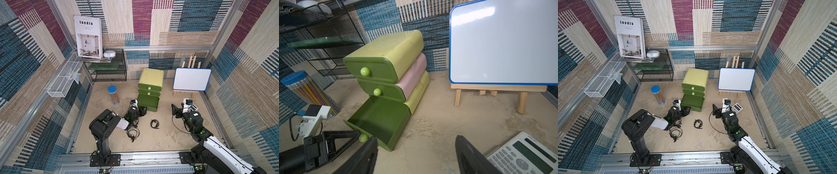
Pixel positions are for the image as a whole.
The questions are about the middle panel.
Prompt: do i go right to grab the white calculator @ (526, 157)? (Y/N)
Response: Y

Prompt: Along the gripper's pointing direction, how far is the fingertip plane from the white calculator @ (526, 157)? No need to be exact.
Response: 7 cm

